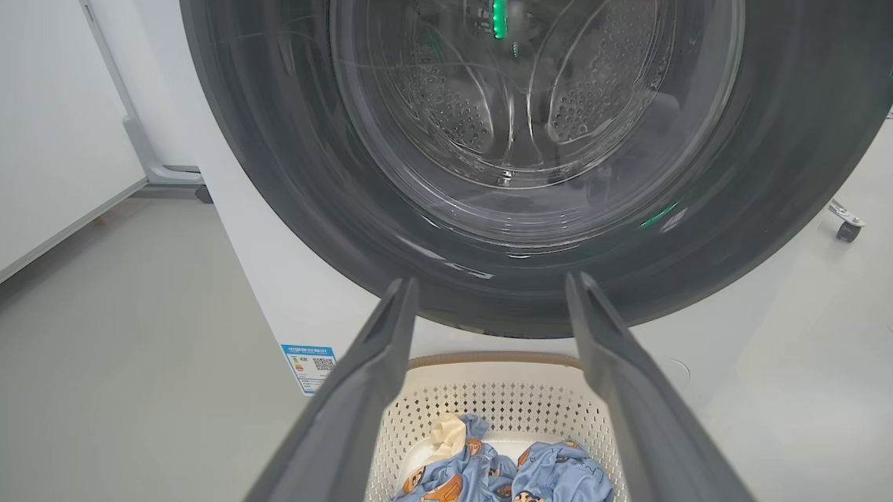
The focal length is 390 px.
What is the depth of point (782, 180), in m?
0.30
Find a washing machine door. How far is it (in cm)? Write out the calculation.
Location: (240, 136)
Opposite edges: (226, 139), (872, 139)
Size in pixels = 872 - 226 = 646 px
Actual size: about 49.2 cm
Depth = focal length * actual size / size in pixels = 390 * 49.2 / 646 = 29.7 cm
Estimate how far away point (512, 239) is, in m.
0.39
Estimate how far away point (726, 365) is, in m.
0.50
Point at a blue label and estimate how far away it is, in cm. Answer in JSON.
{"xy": [311, 364], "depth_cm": 52.0}
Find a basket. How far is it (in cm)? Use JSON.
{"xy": [492, 403], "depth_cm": 51.5}
